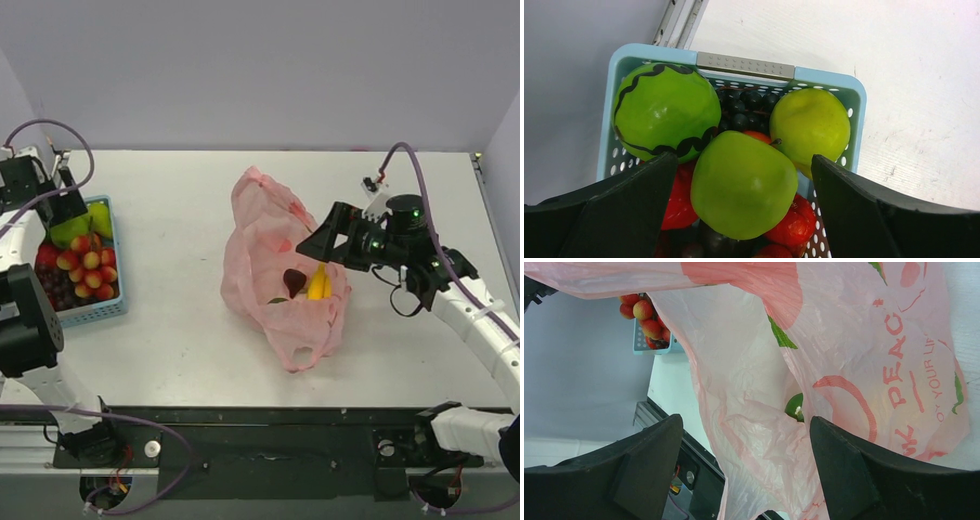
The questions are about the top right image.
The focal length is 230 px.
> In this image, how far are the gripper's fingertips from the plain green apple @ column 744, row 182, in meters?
It's 0.016 m.
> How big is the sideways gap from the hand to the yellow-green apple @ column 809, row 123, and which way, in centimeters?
Roughly 5.1 cm right for the yellow-green apple @ column 809, row 123.
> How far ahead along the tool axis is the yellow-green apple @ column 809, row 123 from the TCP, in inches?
Approx. 1.5 in.
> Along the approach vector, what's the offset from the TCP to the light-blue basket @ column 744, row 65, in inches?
3.0 in ahead.
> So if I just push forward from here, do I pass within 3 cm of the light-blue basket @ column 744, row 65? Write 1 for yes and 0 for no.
1
